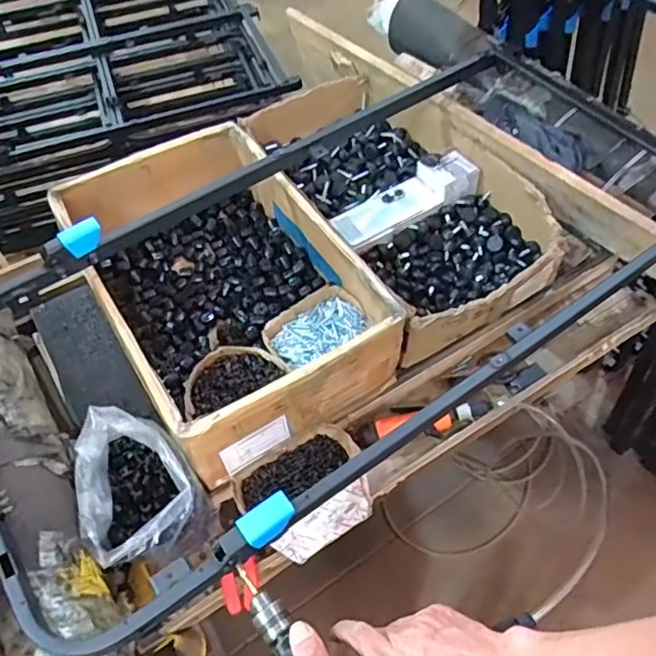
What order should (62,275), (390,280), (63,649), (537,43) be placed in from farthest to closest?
(537,43)
(390,280)
(62,275)
(63,649)

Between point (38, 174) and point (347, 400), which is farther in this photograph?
point (38, 174)

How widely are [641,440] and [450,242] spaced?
0.943 m

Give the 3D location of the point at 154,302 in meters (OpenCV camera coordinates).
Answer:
(-0.298, -0.044, 1.030)

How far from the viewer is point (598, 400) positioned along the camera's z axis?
1689mm

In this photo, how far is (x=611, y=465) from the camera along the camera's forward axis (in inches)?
59.45

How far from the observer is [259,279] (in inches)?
40.94

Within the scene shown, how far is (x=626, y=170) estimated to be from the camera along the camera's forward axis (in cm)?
99.4

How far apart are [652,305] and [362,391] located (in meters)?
0.552

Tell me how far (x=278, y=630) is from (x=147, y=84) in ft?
7.258

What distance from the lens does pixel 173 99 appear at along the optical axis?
7.342ft

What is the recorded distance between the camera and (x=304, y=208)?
95.0 cm

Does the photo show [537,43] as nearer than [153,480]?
No

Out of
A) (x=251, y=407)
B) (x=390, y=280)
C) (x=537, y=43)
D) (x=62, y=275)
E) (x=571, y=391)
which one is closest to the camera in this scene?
(x=251, y=407)

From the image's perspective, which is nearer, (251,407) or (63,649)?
(63,649)

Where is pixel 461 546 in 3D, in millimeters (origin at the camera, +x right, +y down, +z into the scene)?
(343, 560, 1543)

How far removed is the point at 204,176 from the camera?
107.8cm

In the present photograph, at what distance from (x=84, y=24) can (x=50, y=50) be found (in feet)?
0.737

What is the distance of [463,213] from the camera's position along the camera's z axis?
3.538ft

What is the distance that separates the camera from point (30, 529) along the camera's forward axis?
0.660 m

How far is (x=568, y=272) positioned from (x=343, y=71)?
617 mm

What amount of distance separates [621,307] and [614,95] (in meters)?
0.851

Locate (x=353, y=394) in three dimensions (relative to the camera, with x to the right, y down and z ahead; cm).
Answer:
(3.8, 10.0, 89.8)
